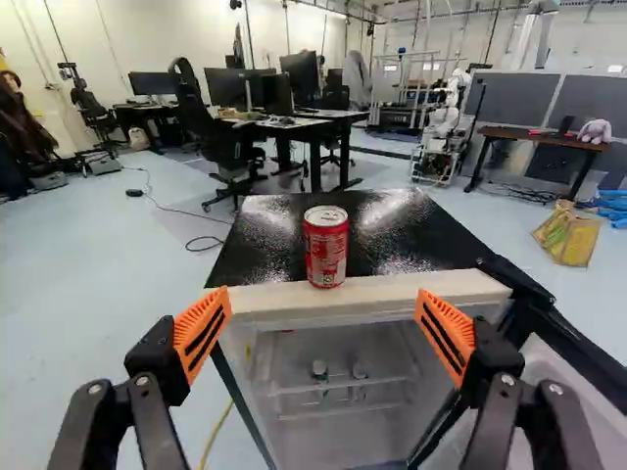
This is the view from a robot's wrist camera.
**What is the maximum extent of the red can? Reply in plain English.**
At full length, the red can measures close to 110mm.

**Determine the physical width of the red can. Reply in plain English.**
Width-wise, the red can comes in at 50mm.

